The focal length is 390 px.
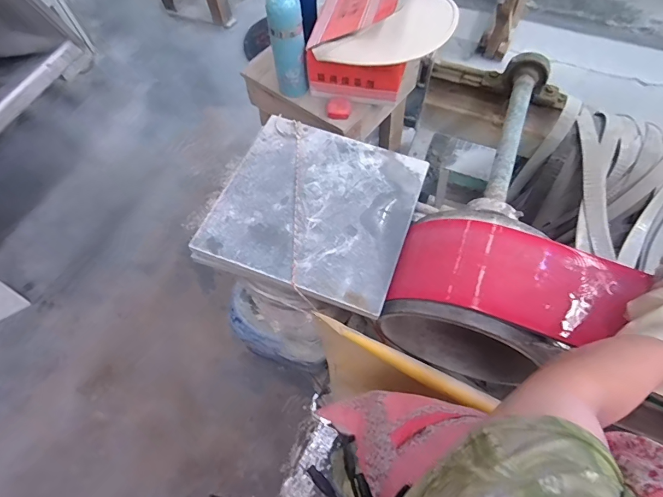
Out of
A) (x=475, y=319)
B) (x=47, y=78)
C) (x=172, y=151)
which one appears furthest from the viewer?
(x=172, y=151)

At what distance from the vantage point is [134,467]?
111.9 centimetres

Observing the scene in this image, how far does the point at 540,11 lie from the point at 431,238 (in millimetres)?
2089

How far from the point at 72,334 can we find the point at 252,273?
3.440 feet

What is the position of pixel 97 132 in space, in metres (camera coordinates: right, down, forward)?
(-1.031, -0.511, 1.727)

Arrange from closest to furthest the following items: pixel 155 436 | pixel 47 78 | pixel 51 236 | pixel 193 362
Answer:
1. pixel 47 78
2. pixel 155 436
3. pixel 193 362
4. pixel 51 236

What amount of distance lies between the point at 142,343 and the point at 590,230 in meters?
1.332

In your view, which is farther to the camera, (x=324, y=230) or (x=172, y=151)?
(x=172, y=151)

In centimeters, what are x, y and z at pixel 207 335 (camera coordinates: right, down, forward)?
(-41.4, 29.2, 131.3)

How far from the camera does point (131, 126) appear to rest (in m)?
1.755

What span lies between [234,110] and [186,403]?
1.244 metres

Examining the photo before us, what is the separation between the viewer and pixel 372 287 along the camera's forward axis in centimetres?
59.5

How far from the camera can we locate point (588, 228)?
0.915 meters

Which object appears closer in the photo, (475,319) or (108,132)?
(475,319)

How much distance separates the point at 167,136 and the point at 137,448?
4.083 feet

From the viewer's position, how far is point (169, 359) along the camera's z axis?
1276 mm

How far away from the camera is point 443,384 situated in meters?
0.579

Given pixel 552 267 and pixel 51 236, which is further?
pixel 51 236

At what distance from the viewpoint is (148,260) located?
140.5 centimetres

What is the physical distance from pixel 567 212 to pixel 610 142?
7.88 inches

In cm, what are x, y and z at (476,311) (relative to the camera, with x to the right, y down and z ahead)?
(19.4, 8.4, 52.5)

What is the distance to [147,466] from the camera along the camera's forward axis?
44.24 inches

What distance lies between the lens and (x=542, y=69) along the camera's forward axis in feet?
2.899
